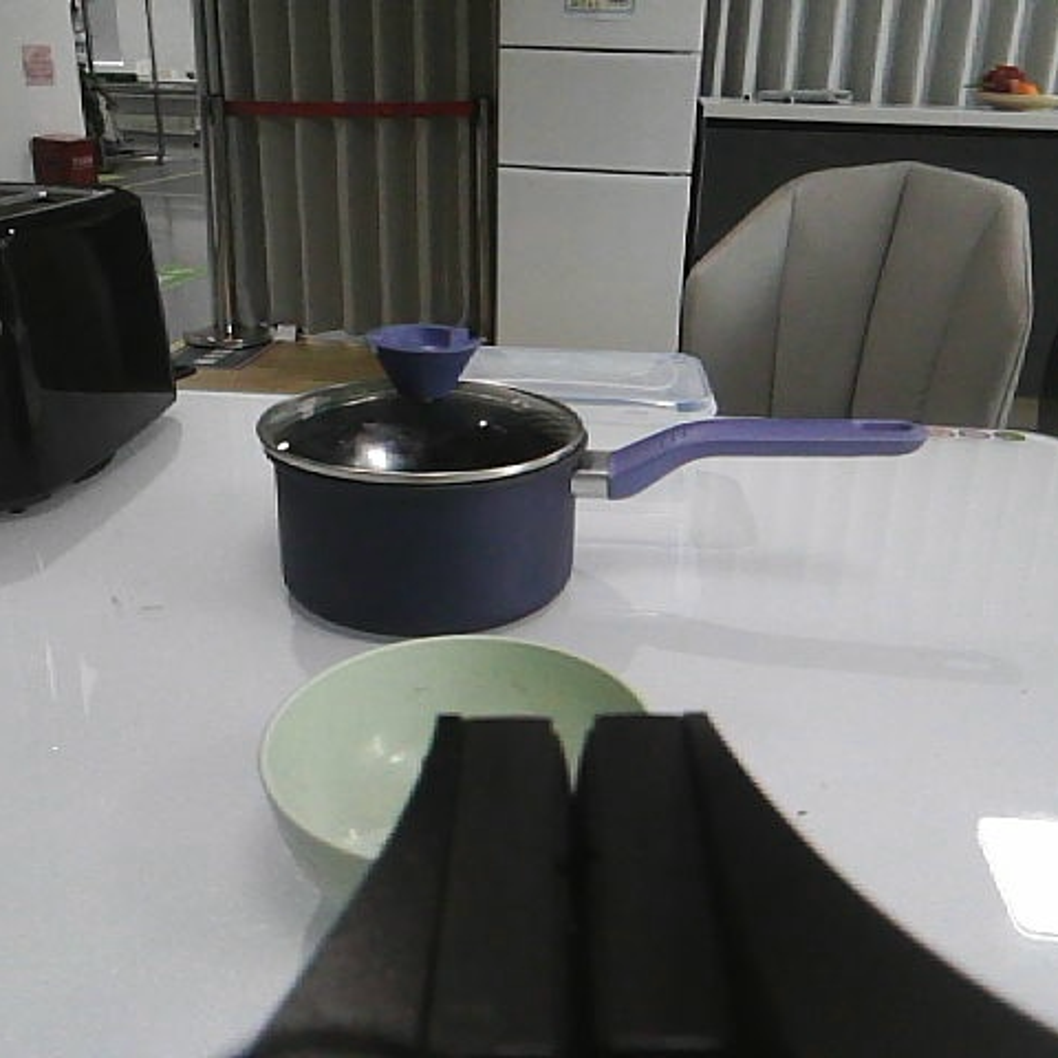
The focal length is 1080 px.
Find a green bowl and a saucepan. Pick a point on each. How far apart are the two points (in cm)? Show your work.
Green bowl: at (366, 724), depth ≈ 42.3 cm
Saucepan: at (428, 510), depth ≈ 51.6 cm
Gap across the image ≈ 8.4 cm
Depth gap = 51.6 − 42.3 = 9.3 cm
Straight-line distance = √(gap across the image² + depth gap²) = √(8.4² + 9.3²) = 12.5 cm
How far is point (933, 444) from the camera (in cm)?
87.8
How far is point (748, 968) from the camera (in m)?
0.076
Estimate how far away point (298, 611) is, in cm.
57.5
